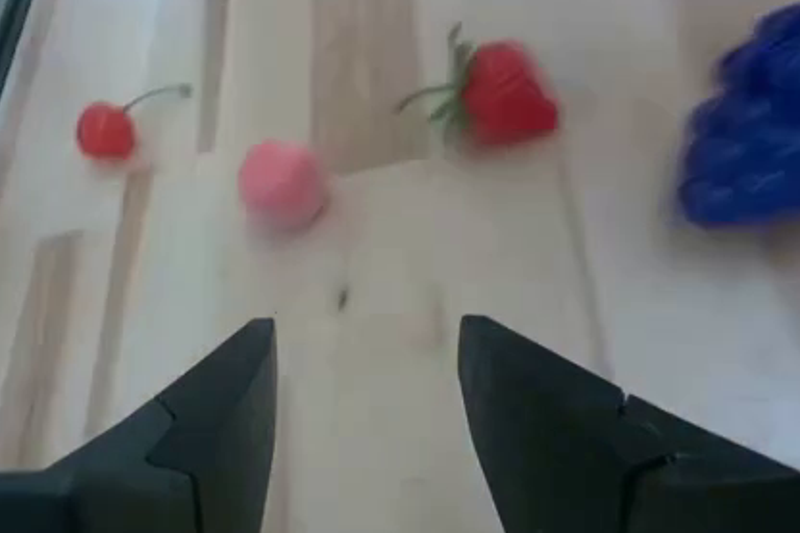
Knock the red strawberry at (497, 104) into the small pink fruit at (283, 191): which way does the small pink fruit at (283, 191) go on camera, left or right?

left

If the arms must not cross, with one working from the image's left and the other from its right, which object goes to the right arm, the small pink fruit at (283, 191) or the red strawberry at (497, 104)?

the red strawberry

